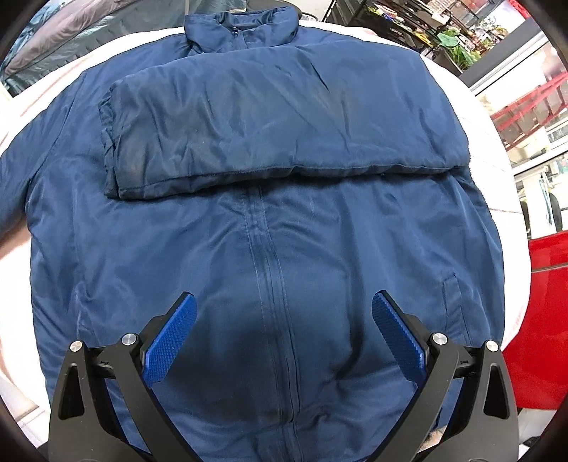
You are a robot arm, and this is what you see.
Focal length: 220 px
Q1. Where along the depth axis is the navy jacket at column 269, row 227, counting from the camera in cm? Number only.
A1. 17.7

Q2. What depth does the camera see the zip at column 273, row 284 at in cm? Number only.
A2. 16.2

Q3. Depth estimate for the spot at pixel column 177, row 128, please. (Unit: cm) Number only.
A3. 16.1

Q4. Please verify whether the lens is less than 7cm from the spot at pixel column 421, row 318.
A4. No

